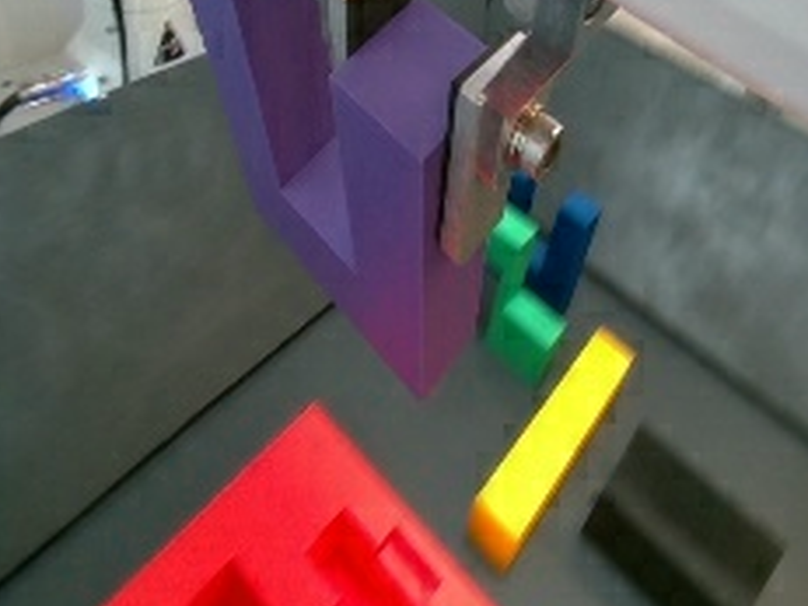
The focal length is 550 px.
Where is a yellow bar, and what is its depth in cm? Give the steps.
Position in the image: (522, 485)
Endpoints: (481, 549), (614, 338)
Apparent size = sqrt((614 - 481)**2 + (549 - 338)**2) = 249 px
Physical size ~ 20.3 cm
Depth = focal length * physical size / apparent size = 550 * 20.3 / 249 = 44.8 cm
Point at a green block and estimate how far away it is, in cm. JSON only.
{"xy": [526, 331], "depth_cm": 50.1}
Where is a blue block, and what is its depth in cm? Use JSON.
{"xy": [554, 271], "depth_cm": 54.7}
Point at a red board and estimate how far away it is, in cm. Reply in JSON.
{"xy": [306, 597], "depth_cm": 33.4}
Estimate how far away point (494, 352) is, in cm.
54.0
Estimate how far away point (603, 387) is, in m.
0.48
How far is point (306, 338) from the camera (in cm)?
52.6
